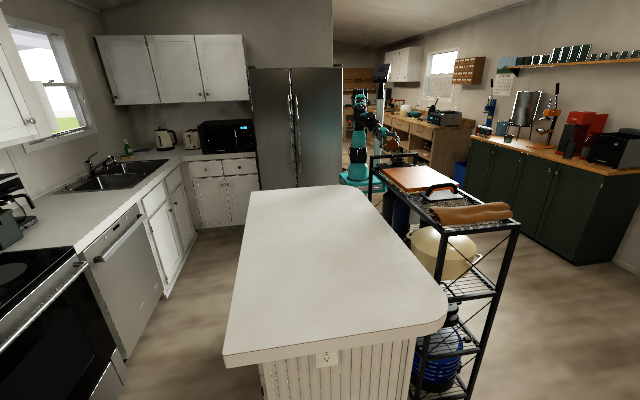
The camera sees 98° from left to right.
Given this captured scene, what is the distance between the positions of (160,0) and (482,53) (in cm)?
393.5

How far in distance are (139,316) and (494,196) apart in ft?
11.794

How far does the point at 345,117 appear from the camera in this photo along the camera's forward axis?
291.72 inches

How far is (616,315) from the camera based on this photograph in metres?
1.950

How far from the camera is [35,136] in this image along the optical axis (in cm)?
148.9

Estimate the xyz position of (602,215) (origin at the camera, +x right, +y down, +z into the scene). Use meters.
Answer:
(2.300, 0.126, 2.262)

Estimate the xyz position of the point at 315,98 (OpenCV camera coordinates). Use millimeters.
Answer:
(-41, -931, 2548)

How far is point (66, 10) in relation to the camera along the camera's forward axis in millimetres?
2248

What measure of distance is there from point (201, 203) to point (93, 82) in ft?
4.674

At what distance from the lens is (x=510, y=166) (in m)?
2.980

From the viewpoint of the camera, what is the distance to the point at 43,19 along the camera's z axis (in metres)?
2.007

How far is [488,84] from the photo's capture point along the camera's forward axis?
3742 mm

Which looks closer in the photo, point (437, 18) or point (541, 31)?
point (541, 31)

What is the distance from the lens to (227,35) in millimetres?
2651

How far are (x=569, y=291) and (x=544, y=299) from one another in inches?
10.42

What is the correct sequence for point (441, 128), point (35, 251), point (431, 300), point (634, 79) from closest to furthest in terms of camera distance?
point (431, 300), point (35, 251), point (634, 79), point (441, 128)

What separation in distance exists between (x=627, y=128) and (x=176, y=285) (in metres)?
3.919

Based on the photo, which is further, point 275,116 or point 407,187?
point 275,116

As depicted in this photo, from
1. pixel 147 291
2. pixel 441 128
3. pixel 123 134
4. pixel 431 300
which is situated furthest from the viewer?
pixel 441 128

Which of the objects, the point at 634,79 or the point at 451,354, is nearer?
the point at 451,354

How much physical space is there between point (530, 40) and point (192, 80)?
366.9 centimetres

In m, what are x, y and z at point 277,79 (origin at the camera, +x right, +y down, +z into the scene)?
(-0.373, -1.057, 2.436)

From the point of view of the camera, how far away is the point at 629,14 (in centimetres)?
223.1
